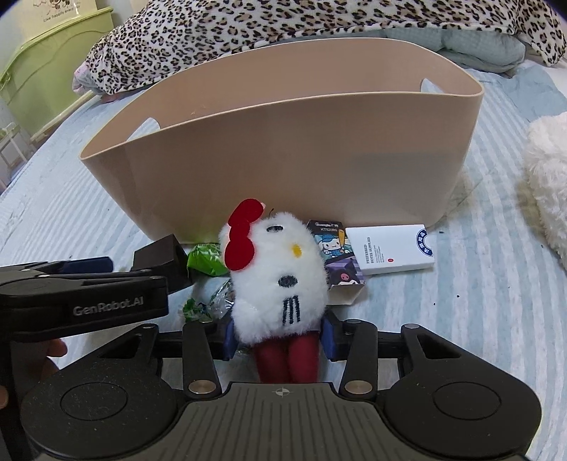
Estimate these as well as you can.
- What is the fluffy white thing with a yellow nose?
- It is a Hello Kitty-style plush toy.
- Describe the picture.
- A black gripper is at a fluffy white plush with a red bow, with small packets and a large beige bin behind it on a light blue striped bed cover.
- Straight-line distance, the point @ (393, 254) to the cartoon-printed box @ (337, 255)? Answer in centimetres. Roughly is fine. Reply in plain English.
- Just about 4 cm.
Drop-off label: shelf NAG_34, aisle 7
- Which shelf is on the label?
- The label says shelf NAG_34.
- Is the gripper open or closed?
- Partly open, around the plush.
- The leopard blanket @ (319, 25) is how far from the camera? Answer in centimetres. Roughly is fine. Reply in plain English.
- It's about 43 cm away.
